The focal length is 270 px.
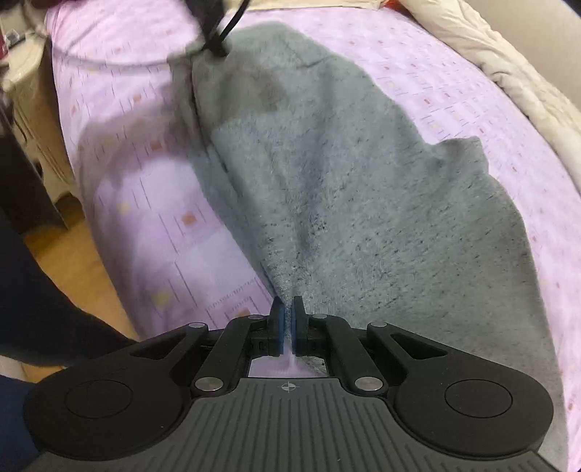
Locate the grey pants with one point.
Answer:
(363, 203)

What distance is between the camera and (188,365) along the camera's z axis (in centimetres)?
7.2

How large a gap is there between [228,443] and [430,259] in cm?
17.9

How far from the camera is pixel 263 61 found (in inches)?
9.21

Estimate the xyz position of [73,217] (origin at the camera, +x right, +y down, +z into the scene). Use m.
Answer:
(-0.836, -0.112, 0.828)

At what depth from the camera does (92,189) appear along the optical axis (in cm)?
18.2

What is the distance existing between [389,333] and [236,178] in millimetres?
144

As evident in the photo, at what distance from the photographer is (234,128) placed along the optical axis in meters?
0.197

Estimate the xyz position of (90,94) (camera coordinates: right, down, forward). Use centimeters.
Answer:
(-22.6, -17.4, 21.7)

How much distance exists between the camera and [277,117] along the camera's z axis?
207 millimetres

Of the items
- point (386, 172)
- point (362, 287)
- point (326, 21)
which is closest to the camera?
point (362, 287)

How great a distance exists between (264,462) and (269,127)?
8.32 inches

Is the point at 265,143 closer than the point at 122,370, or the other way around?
the point at 122,370

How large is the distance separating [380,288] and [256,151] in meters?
0.129

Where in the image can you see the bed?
[153,189]

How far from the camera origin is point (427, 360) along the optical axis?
6.3cm

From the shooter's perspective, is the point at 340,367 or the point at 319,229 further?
the point at 319,229

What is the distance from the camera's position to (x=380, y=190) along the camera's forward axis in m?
0.202

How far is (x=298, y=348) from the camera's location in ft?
0.307
